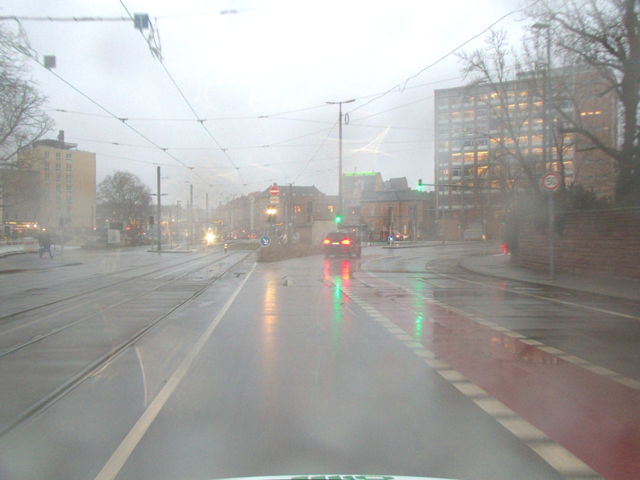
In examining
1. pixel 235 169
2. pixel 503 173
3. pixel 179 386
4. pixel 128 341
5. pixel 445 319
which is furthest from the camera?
pixel 235 169

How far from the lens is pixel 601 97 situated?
2620 centimetres

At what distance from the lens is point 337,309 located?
36.8 metres

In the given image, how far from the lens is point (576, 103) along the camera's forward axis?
2653cm

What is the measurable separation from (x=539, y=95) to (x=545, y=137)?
5261 mm

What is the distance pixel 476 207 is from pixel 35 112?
1848 cm

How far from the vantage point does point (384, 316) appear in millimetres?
12584

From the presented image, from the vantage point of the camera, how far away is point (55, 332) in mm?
10204

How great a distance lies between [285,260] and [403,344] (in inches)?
1104

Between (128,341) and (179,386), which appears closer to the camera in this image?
(179,386)

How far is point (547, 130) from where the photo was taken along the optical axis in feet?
72.2

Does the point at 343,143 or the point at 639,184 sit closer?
the point at 639,184

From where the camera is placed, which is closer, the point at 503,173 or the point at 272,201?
the point at 503,173

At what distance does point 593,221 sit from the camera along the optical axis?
2443cm

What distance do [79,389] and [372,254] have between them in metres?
58.2

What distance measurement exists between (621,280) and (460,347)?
49.8 feet

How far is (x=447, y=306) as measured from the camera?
1446cm

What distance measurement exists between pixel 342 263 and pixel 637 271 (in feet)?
76.2

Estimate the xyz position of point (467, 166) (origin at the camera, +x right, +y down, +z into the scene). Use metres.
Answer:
(5.28, -2.51, 23.21)

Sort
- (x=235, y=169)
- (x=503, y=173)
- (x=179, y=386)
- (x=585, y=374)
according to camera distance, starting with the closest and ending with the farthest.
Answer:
(x=179, y=386), (x=585, y=374), (x=503, y=173), (x=235, y=169)

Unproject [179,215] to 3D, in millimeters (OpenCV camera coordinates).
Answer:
(-14856, -2438, 68248)

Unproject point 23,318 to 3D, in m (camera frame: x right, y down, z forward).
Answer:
(-5.60, 1.41, 12.11)

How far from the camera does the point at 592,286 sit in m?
22.1
